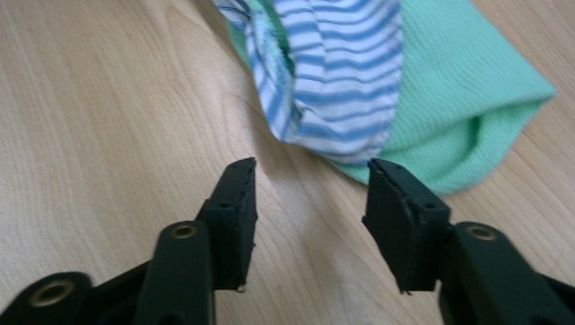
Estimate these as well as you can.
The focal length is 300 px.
- Please tell me the depth of pixel (133, 210) as seen from the camera. Report lengths in cm. Tell me briefly.
- The depth is 11.6 cm.
- What distance is the cloth at (407, 87) from the camera at, in cm? Tell me briefly.
- Roughly 13.6 cm.
- Between pixel (494, 25) and pixel (364, 150), which is further from where the shot was taken? Tell me briefly.
- The more distant is pixel (494, 25).
- Pixel (197, 252) closer than pixel (213, 141)?
- yes
- If I drew a straight line from the cloth at (407, 87) to pixel (133, 210), how long would it be, in cm? Tell me briefly.
- About 13.1 cm, straight-line.
- Give me the range from the camera to pixel (124, 83). Report lengths in cm. Tell me briefly.
- The camera is 13.2 cm from pixel (124, 83).
- What's the range from the camera to pixel (182, 56), in cm? Tell me briefly.
- That's 14.1 cm.
- Give me the direct distance from pixel (364, 150) to pixel (197, 252). Report lengths in cm. Tell me briefly.
- That's roughly 8.5 cm.
